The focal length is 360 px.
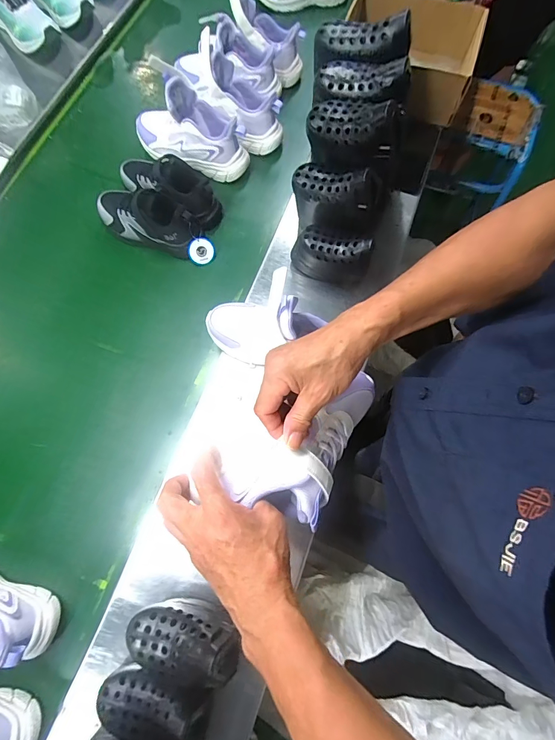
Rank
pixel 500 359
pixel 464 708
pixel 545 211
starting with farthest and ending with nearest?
pixel 464 708 → pixel 545 211 → pixel 500 359

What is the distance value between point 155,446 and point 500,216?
1.778 feet

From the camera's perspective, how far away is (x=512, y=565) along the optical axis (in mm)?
191

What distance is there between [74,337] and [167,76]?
479 millimetres

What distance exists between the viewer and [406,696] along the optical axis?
0.690 meters

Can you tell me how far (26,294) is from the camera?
68.5cm

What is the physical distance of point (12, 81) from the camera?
2.316ft

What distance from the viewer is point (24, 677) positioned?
50.4cm

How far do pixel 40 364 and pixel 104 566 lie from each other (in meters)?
0.345

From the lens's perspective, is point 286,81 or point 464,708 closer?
point 464,708

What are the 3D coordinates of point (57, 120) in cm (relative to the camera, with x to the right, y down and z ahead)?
(-47.2, -53.4, 78.0)

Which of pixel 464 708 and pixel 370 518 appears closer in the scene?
pixel 370 518

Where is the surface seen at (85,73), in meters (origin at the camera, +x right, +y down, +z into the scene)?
(-0.435, -0.669, 0.825)

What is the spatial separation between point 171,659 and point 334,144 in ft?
2.279

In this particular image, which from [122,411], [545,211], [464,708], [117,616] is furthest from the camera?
[464,708]

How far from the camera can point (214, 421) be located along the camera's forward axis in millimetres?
589

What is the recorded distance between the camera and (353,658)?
665 millimetres

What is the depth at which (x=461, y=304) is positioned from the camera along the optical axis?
0.344 m

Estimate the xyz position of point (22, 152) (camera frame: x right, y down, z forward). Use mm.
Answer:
(-509, -434, 728)

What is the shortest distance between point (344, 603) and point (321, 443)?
0.484 meters

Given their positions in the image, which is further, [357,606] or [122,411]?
[357,606]

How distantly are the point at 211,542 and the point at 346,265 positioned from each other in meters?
0.451

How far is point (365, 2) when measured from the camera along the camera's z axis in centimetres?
73.8
